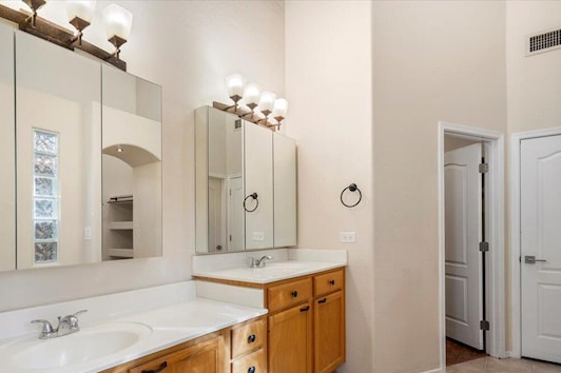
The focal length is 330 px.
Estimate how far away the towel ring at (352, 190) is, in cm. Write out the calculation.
Endpoints: (351, 183), (351, 208)
Physical size ≈ 20.3 cm
Size in pixels = 208 − 183 = 25 px
Distance from the camera = focal length × physical size / size in pixels = 330 × 20.3 / 25 = 268.0 cm
